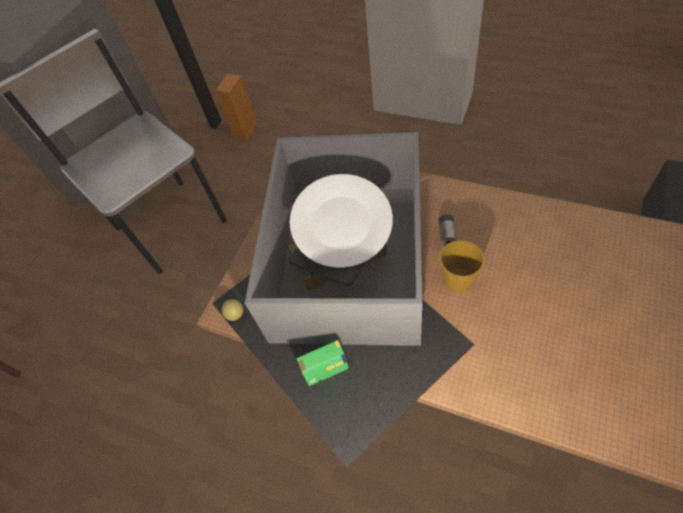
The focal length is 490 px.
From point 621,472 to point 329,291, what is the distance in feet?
4.138

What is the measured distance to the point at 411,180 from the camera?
1.133m

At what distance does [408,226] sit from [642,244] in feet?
1.562

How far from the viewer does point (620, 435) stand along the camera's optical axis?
817 mm

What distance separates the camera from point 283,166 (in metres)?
1.072

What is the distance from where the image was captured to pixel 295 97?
2.832 m

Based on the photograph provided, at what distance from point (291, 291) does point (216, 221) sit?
4.785 feet

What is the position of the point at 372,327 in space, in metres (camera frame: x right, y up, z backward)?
(0.056, -0.129, -0.893)

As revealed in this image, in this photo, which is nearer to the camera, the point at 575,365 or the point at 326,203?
the point at 575,365

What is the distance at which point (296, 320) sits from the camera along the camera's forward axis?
0.888 metres

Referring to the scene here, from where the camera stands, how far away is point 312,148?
1.068 metres

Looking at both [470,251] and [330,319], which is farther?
[470,251]

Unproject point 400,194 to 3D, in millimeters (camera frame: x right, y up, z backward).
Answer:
(139, 145, -1151)

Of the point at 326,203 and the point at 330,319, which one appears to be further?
the point at 326,203

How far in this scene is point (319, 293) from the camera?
1031 millimetres

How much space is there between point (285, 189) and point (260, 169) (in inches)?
59.67

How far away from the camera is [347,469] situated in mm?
1703

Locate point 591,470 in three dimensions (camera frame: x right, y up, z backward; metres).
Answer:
(0.817, -0.700, -1.613)

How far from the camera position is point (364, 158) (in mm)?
1083

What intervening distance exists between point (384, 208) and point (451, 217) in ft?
0.566

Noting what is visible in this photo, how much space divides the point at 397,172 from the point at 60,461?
167.8 cm
